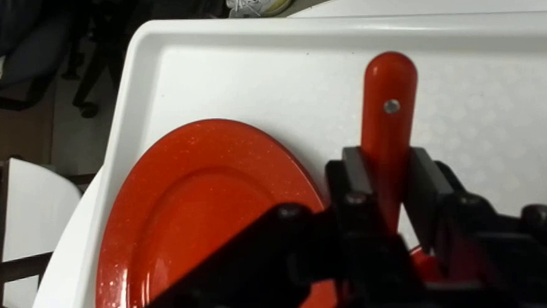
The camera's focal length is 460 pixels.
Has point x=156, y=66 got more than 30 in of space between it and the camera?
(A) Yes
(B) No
B
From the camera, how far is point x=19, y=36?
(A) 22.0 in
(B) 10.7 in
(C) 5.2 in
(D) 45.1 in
D
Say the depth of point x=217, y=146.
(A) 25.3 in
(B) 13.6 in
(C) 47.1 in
B
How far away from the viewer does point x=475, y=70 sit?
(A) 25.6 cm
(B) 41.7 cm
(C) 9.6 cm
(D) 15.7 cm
A
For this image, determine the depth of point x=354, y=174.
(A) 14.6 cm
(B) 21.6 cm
A
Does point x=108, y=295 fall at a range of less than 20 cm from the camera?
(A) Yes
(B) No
B
